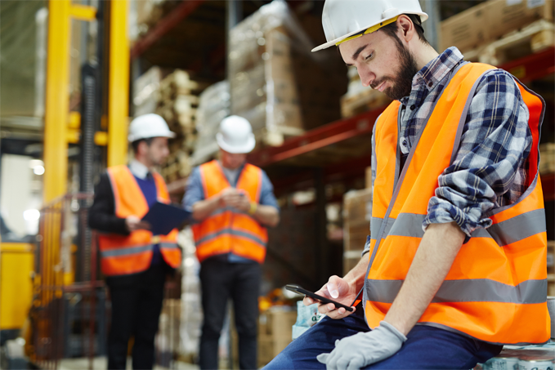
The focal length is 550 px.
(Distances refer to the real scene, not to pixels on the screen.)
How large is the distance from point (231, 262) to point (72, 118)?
12.5ft

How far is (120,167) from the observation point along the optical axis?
4.33 meters

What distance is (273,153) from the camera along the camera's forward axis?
5.90 meters

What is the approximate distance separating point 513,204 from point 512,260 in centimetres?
15

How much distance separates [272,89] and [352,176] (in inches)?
91.6

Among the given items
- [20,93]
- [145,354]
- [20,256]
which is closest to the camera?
[145,354]

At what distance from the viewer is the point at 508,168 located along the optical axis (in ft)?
4.58

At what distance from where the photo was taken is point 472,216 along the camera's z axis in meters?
1.36

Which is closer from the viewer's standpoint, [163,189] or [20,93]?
[163,189]

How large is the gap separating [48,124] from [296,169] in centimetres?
307

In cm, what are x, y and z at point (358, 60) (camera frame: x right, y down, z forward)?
(25, -38, 169)

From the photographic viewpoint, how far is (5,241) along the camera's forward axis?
7.07 metres

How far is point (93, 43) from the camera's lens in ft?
28.1

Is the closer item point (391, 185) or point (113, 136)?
point (391, 185)

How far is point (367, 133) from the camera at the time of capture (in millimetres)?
4938

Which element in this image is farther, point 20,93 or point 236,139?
point 20,93

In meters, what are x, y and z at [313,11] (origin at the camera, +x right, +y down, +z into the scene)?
(0.48, -2.31, 7.36)

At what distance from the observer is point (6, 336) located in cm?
624

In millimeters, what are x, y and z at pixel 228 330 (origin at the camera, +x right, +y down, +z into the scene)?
(-507, 1505, 5738)

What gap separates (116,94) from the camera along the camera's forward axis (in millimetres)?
6723

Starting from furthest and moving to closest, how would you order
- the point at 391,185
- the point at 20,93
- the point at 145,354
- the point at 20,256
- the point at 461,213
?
the point at 20,93, the point at 20,256, the point at 145,354, the point at 391,185, the point at 461,213

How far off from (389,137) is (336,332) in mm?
634

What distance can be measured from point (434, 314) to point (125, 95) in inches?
237
